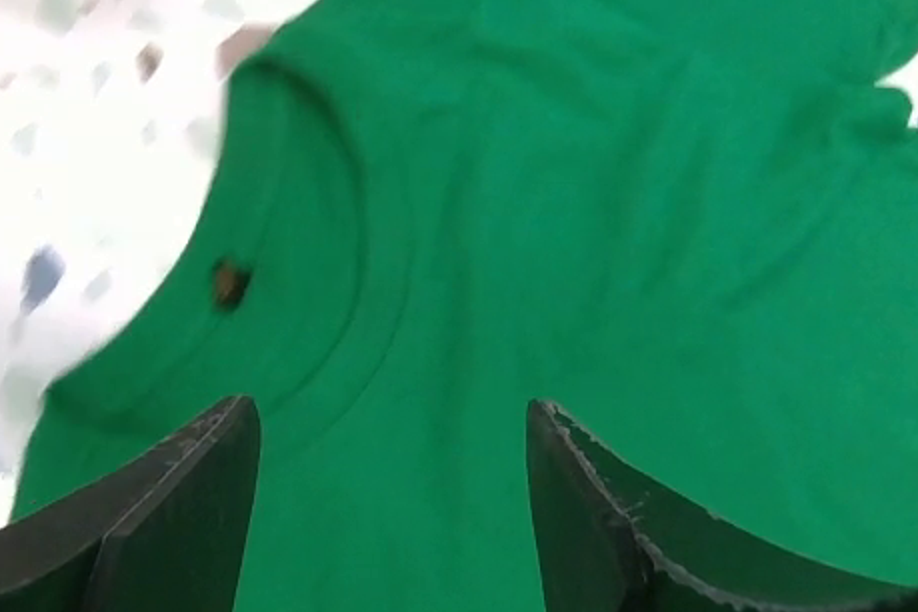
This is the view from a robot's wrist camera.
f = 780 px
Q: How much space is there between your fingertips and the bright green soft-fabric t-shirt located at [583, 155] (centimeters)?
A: 20.6 centimetres
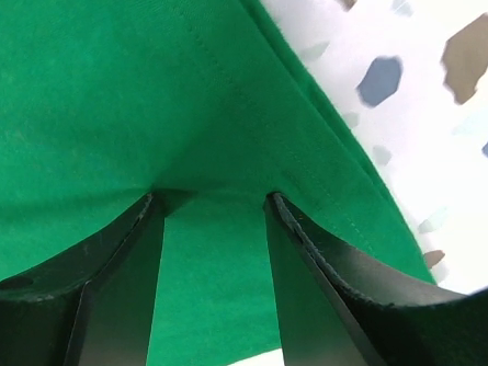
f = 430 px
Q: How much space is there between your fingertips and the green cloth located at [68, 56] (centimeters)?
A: 6.6 centimetres
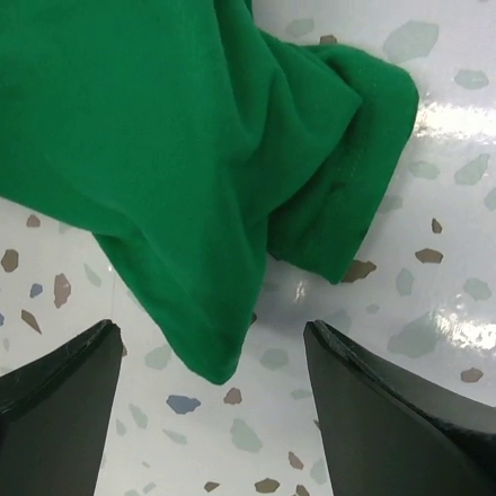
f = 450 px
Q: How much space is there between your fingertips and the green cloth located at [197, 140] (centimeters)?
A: 6.1 centimetres
